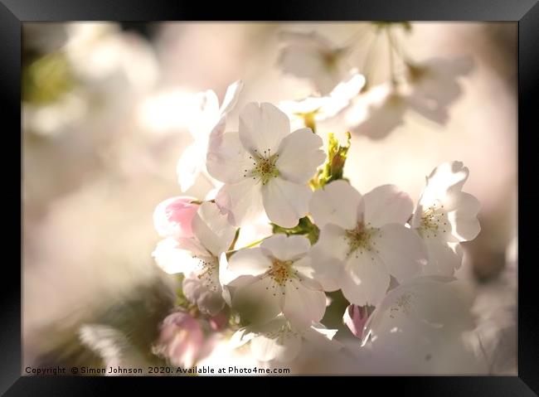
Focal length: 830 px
distance from camera to the cherry blossom flower at (264, 166)? Use a full sentence.

The cherry blossom flower at (264, 166) has a depth from the camera of 24.6 centimetres.

dist the surface at (89, 166) to the cluster of blossom at (305, 242)? Use a full sentence.

Measured in 3D, the distance from the surface at (89, 166) to the cluster of blossom at (305, 242) is 8.8 centimetres.

how far is it the surface at (411, 268) to the cherry blossom flower at (264, 166)
Use a full sentence.

The cherry blossom flower at (264, 166) lies at a distance from the surface at (411, 268) of about 5.3 centimetres.

distance from camera to the surface at (89, 166)? Use a full sentence.

Along the camera's viewing axis, the surface at (89, 166) is 28.4 centimetres out.

